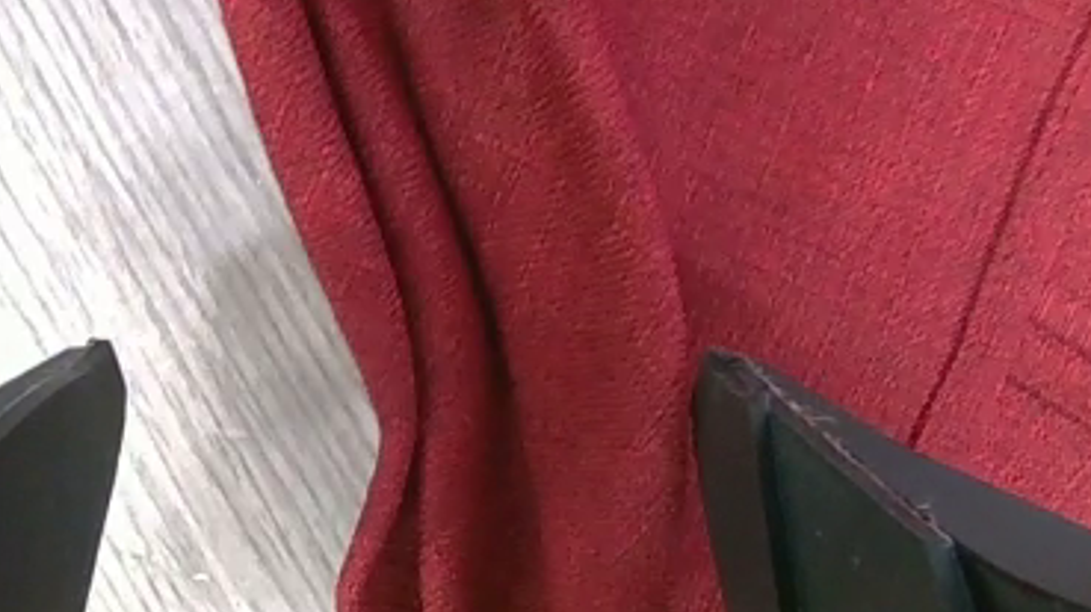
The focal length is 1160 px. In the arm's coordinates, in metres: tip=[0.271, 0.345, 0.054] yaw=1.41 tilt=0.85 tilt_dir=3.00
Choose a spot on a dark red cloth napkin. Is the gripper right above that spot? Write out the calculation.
Dark red cloth napkin: at (915, 45)
Where the gripper would land: (413, 371)
Error right in the picture ≈ 0.076 m
Error up in the picture ≈ 0.050 m
Picture right, in the arm's axes = (cos(yaw), sin(yaw)) = (cos(1.41), sin(1.41)) = (0.160, 0.987)
Picture up, in the arm's axes = (-sin(yaw), cos(yaw)) = (-0.987, 0.160)
Move = error right * picture right + error up * picture up = 0.076 * (0.160, 0.987) + 0.050 * (-0.987, 0.160) = (-0.037, 0.083) m
New position = tip + move = (0.271, 0.345) + (-0.037, 0.083) = (0.234, 0.428) m
Length of the move = sqrt((-0.037)^2 + 0.083^2) = 0.091 m
Lined up (within 0.02 m)? 0.091 >= 0.02, so no
